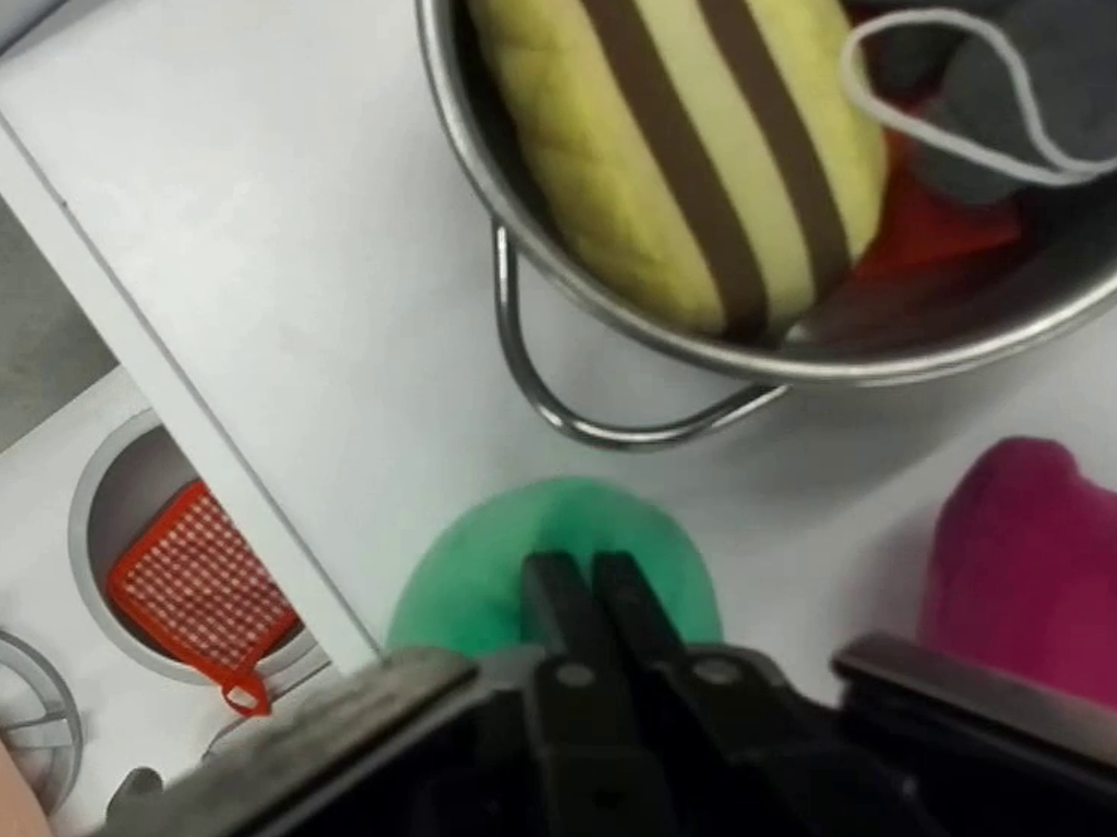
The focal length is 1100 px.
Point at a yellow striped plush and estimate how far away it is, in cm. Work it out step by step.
Position in the image: (703, 148)
Endpoints: (528, 161), (885, 161)
Size in the image = 885 − 528 = 357 px
Physical size ≈ 5.3 cm
Depth = focal length × physical size / size in the image = 1100 × 5.3 / 357 = 16.3 cm
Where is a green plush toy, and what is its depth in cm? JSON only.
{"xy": [583, 519], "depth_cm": 18.0}
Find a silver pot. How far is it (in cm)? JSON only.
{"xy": [888, 335], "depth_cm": 16.8}
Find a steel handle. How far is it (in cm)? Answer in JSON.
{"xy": [717, 417], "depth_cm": 19.7}
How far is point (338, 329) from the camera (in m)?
0.220
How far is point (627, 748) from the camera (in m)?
0.107
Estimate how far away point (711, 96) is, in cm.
16.0
